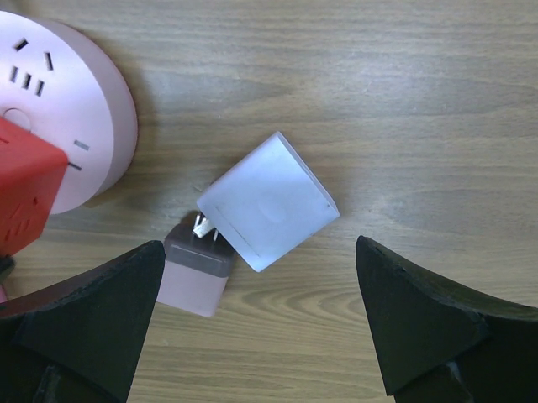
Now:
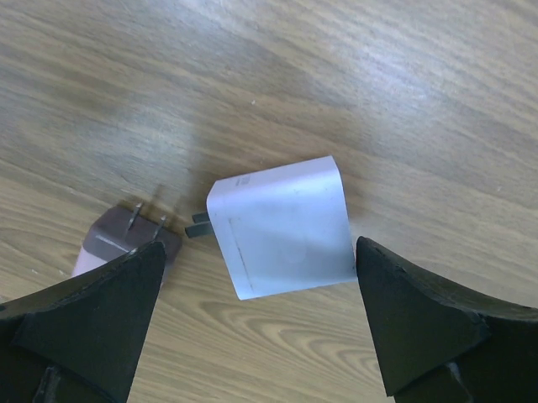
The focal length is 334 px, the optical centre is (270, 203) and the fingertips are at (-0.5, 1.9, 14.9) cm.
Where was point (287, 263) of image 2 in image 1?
[275, 223]
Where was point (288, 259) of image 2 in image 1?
[274, 220]
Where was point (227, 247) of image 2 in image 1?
[225, 230]
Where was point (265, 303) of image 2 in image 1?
[295, 280]
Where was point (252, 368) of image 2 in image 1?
[309, 347]
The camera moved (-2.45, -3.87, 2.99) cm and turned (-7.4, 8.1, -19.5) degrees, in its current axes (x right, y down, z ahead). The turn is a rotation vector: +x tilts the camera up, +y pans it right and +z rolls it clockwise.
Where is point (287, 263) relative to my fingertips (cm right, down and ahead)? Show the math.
Match in image 1: (275, 223)
Lens distortion: small
Without the rotation = (275, 223) rotated by (7.4, -8.1, 19.5) degrees = (229, 173)
Parallax in y = 173 - 263 = -90 px
Pixels from centre = 173 - 203 = -30 px
Depth = (focal length * move down - pixels from centre * move ahead) / parallax = (334 * (-3.87) - (-30) * 2.99) / (-90) = (-1292.58 - (-89.7)) / (-90) = -1202.88 / (-90) = 13.4 cm
Right of the camera = (x - centre x) * depth / focal length = (287 - 270) * 13.4 / 334 = 0.7 cm
Down from the camera = (y - centre y) * depth / focal length = (263 - 203) * 13.4 / 334 = 2.4 cm
Offset = (right, down, depth) - fingertips = (0.7, 2.4, 13.4) - (-0.5, 1.9, 14.9) = (1.2, 0.5, -1.5) cm
Would closing now pinch that exact spot? yes
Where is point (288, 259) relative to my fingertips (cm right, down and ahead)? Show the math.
Match in image 1: (274, 220)
Lens distortion: small
Without the rotation = (274, 220) rotated by (7.4, -8.1, 19.5) degrees = (229, 170)
Parallax in y = 170 - 259 = -89 px
Pixels from centre = 170 - 203 = -33 px
Depth = (focal length * move down - pixels from centre * move ahead) / parallax = (334 * (-3.87) - (-33) * 2.99) / (-89) = (-1292.58 - (-98.67)) / (-89) = -1193.91 / (-89) = 13.4 cm
Right of the camera = (x - centre x) * depth / focal length = (288 - 270) * 13.4 / 334 = 0.7 cm
Down from the camera = (y - centre y) * depth / focal length = (259 - 203) * 13.4 / 334 = 2.2 cm
Offset = (right, down, depth) - fingertips = (0.7, 2.2, 13.4) - (-0.5, 1.9, 14.9) = (1.2, 0.3, -1.5) cm
Would closing now pinch that exact spot? yes
